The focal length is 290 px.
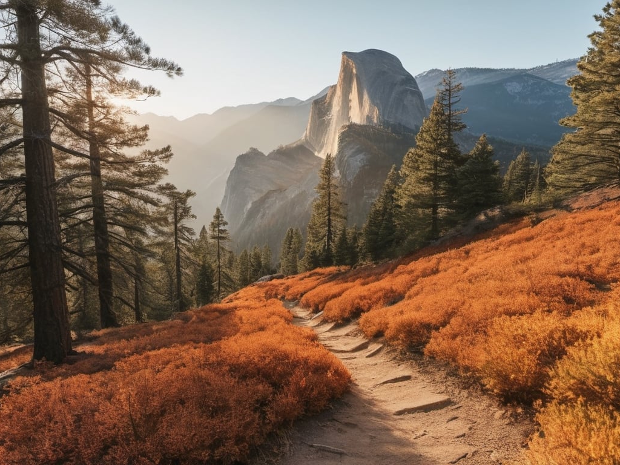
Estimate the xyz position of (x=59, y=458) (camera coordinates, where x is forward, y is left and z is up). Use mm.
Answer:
(3464, 2973, -2686)

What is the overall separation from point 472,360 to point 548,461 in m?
2.79

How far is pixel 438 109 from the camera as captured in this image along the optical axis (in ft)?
76.6

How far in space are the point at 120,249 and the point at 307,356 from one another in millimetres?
13194

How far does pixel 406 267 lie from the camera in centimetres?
1575

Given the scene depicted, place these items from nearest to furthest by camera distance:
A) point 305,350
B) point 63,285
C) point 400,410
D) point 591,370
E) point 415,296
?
point 591,370 → point 400,410 → point 305,350 → point 63,285 → point 415,296

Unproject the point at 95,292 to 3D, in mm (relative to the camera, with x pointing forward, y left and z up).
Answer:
(26391, 19403, -5391)

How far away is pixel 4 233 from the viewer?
10.7 metres

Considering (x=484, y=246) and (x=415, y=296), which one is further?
(x=484, y=246)

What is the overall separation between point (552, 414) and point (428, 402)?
2.16 metres

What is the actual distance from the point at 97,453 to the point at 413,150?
85.9 feet

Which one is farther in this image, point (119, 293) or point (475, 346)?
point (119, 293)

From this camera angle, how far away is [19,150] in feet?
28.4

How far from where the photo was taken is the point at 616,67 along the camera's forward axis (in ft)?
58.9

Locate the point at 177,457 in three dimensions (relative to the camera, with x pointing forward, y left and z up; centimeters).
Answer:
(346, 156, -266)

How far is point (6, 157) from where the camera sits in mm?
9374

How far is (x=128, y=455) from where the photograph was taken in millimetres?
3325

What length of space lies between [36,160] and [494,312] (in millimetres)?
12297

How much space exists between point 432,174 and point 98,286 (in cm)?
2203

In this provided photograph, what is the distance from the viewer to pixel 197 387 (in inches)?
179

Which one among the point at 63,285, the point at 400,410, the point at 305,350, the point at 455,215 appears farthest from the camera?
the point at 455,215

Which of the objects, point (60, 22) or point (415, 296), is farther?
point (415, 296)

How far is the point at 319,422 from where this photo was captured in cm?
494
